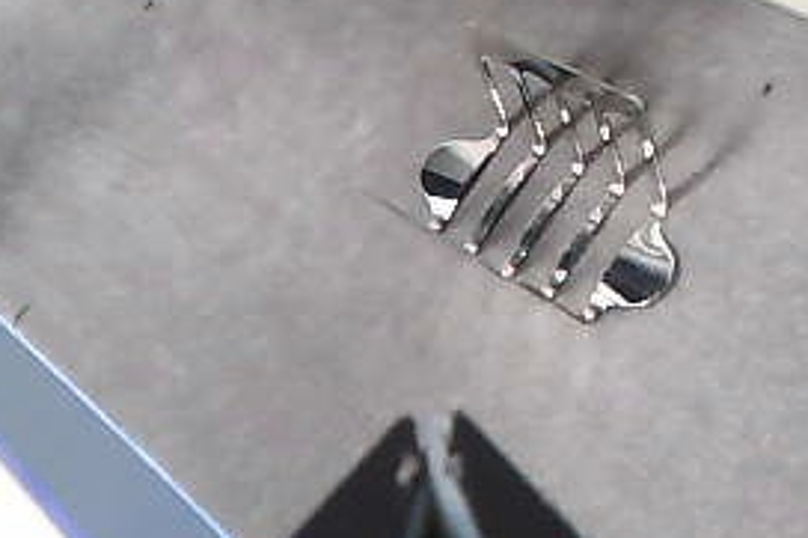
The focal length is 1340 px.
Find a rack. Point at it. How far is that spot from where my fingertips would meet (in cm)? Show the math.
Where the fingertips would meet: at (444, 513), depth ≈ 12.3 cm
Rack: at (556, 185), depth ≈ 50.3 cm
Ahead = object depth - fingertip depth = 50.3 - 12.3 = 38.0 cm
Right of the fingertips ≈ 4.6 cm
Down from the fingertips ≈ -3.2 cm
Distance = sqrt(ahead^2 + right^2 + down^2) = sqrt(38.0^2 + 4.6^2 + (-3.2)^2) = 38.4 cm
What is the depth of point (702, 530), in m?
0.431
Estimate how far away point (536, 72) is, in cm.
52.7
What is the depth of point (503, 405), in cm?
47.4
